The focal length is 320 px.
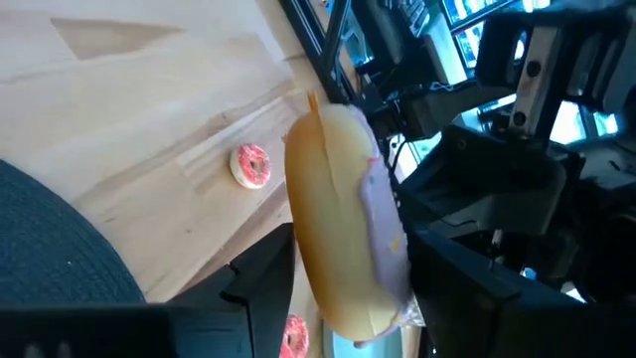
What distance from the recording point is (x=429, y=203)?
136mm

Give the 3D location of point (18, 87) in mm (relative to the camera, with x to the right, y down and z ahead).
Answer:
(-190, -58, 201)

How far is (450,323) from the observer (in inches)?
2.99

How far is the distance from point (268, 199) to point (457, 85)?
33.3 centimetres

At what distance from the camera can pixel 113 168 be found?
23.4 centimetres

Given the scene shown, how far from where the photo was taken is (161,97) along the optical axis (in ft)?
0.932

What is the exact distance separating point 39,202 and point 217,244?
132 millimetres

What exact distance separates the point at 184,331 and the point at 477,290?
0.055 metres

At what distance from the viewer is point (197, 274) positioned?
10.46 inches

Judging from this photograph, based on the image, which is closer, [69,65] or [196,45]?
[69,65]

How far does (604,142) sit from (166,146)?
11.84 inches

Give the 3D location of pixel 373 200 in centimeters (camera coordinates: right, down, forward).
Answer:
(1.4, 0.6, 8.6)

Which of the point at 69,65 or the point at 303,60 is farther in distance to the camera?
the point at 303,60

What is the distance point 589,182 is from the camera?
0.462 feet

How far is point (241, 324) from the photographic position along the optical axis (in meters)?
0.057

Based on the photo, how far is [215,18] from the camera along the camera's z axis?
1.225 feet

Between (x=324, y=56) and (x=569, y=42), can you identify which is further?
(x=324, y=56)

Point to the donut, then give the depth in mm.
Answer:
[343,210], 86 mm
